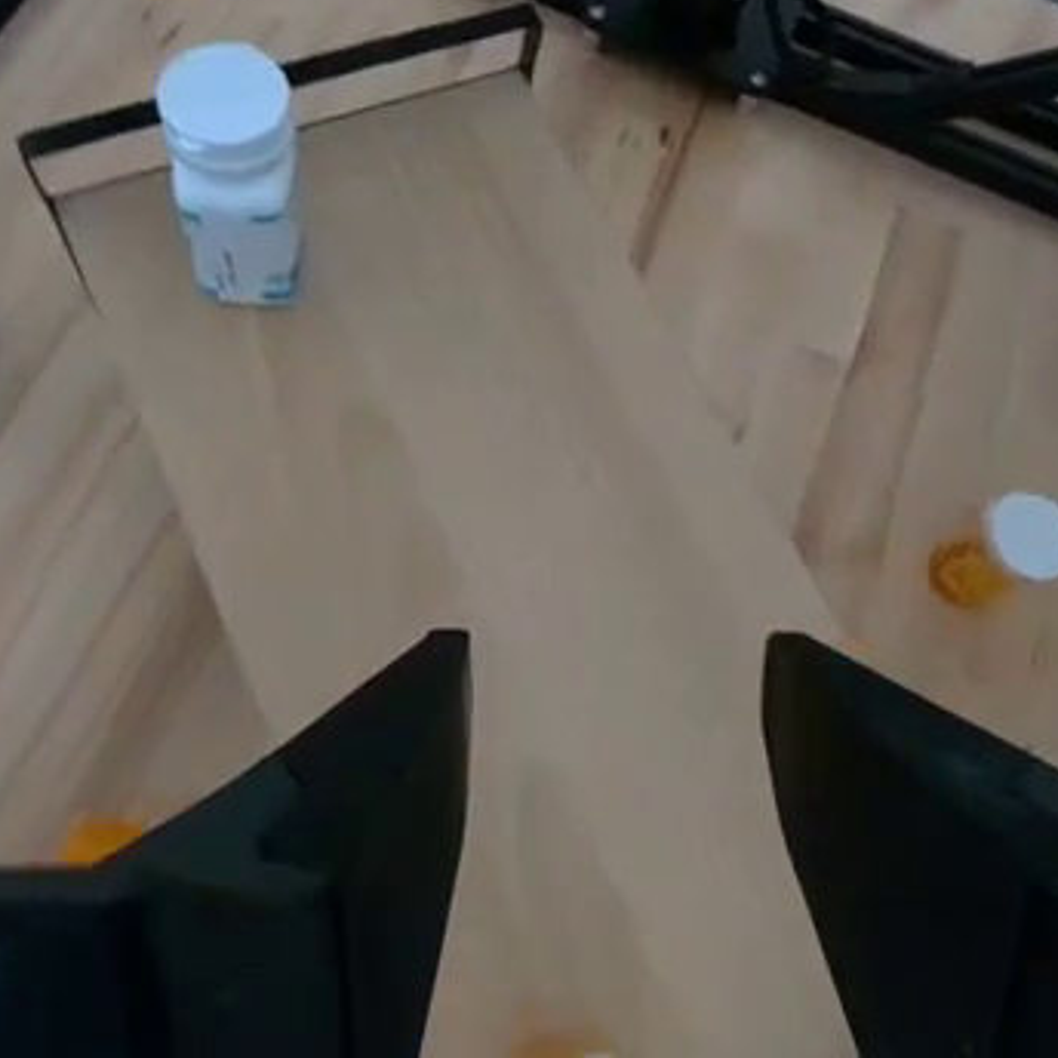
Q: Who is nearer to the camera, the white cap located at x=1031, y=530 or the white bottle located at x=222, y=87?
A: the white bottle
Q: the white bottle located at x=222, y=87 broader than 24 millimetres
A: yep
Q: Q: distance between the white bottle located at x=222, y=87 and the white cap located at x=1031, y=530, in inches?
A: 15.8 inches
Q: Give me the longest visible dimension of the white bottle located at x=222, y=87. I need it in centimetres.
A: 8.7 centimetres
